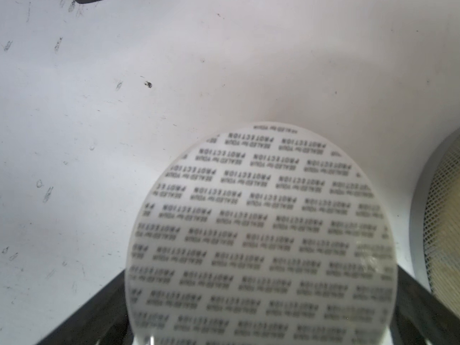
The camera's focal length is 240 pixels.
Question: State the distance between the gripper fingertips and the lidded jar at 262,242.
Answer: about 33 mm

